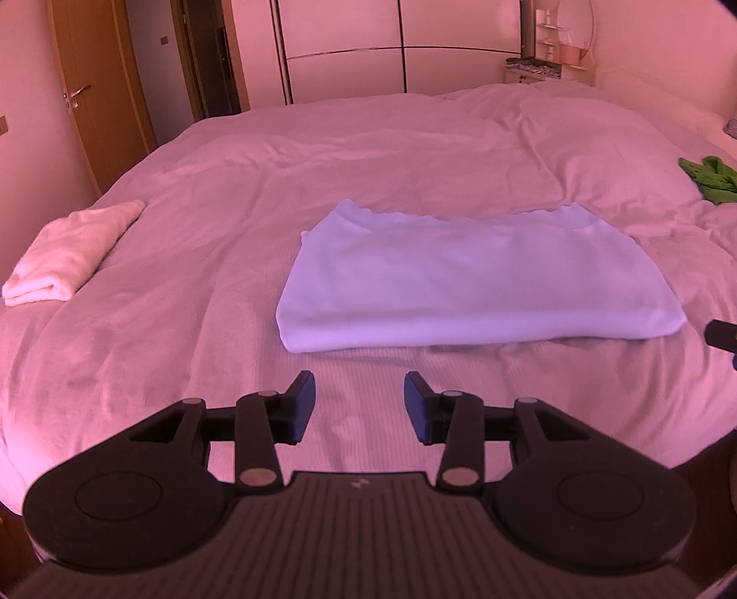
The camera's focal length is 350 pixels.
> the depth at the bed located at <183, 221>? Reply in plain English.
Approximately 57.0 cm.
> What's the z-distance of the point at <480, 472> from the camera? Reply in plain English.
About 6.3 cm.
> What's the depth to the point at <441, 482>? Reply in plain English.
It's 6.1 cm away.
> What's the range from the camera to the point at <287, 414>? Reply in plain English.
Around 9.5 cm.
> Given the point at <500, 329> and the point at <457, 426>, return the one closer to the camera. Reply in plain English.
Pretty sure it's the point at <457, 426>.
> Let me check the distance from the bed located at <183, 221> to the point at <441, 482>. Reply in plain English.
I get 64.8 cm.
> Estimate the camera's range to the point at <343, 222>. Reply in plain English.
Estimated at 45.3 cm.
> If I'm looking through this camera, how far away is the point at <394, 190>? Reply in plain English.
Somewhere near 57.1 cm.
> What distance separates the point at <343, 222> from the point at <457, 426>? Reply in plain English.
Straight line: 39.8 cm.
